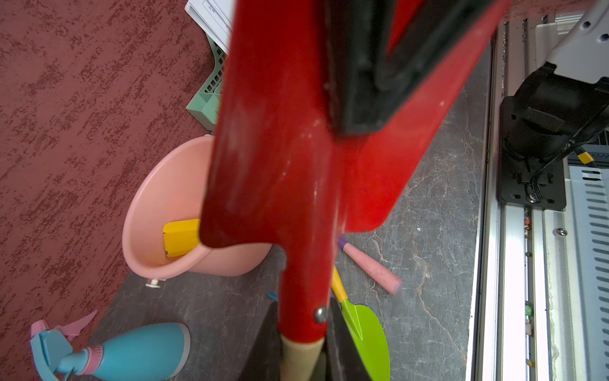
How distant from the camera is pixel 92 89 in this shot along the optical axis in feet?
1.51

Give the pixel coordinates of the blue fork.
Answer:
(271, 296)

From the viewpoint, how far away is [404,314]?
31.2 centimetres

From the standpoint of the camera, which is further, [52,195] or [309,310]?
[52,195]

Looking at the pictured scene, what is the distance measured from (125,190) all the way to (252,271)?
1.307ft

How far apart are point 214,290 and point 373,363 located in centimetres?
31.6

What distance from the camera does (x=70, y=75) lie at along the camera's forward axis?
1.405ft

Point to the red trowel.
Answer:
(289, 165)

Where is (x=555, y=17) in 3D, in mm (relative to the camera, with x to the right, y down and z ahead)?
(510, -322, 430)

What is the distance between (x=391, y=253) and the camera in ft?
1.16

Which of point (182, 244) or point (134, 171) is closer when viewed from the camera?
point (182, 244)

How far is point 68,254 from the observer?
0.47m

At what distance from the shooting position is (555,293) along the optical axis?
26.8cm

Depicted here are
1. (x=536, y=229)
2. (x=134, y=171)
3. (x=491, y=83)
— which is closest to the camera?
(x=536, y=229)

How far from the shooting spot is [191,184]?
0.42 meters

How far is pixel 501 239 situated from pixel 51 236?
32.27 inches

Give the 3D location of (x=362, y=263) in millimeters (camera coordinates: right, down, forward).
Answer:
(97, 111, 342)

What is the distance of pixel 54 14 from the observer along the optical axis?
1.307ft

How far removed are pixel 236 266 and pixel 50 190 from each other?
41.6 cm
